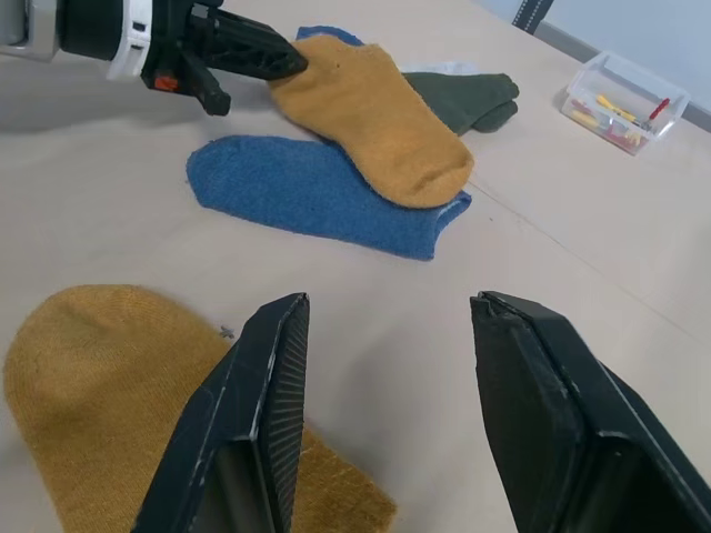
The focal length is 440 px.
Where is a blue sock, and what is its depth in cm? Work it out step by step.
Pixel: (294, 185)
Edges: (189, 160), (452, 219)
Size in pixels = √((452 − 189)² + (219 − 160)²) = 270 px
True size ≈ 16.1 cm
Distance = focal length × true size ÷ size in pixels = 440 × 16.1 ÷ 270 = 26.2 cm
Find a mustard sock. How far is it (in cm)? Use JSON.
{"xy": [351, 97], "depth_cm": 30.4}
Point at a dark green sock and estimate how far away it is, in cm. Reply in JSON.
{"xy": [468, 102], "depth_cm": 35.0}
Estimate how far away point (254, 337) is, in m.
0.076
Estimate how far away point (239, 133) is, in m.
0.286
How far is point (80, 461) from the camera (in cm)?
14.1
